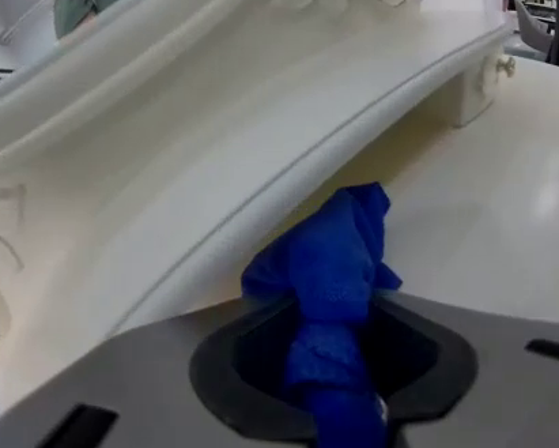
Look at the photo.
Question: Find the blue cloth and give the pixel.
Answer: (332, 245)

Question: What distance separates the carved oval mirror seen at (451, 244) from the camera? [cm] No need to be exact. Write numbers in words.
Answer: Not visible

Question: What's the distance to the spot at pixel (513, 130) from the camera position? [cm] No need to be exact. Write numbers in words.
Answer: Ten centimetres

